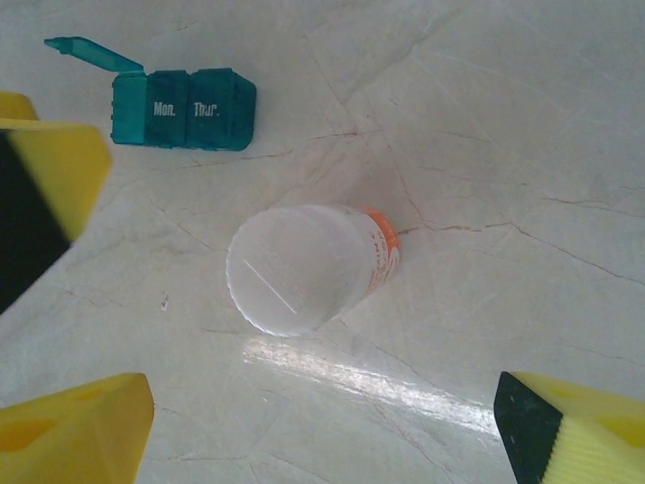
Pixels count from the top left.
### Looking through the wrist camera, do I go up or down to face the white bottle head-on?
Up

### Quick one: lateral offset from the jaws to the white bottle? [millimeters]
5 mm to the left

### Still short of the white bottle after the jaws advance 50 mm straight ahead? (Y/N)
N

